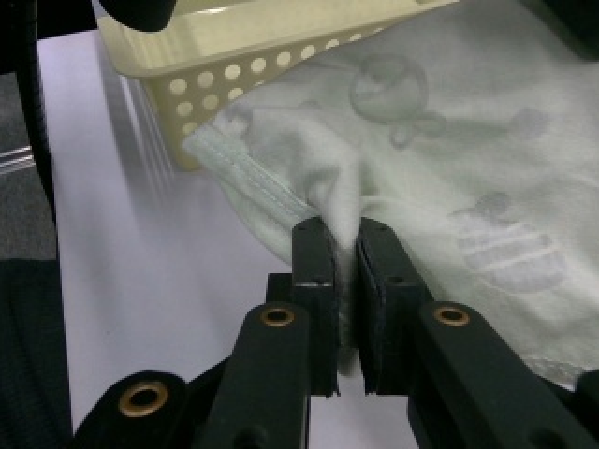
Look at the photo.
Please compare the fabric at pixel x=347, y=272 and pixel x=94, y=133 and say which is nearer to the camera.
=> The fabric at pixel x=347, y=272.
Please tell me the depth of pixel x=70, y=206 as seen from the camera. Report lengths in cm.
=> 25.6 cm.
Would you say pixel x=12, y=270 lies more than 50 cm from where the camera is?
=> No.
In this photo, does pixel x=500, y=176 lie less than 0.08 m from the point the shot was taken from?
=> No.
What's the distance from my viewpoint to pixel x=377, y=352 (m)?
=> 0.077 m.
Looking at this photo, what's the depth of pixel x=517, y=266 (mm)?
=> 99 mm.
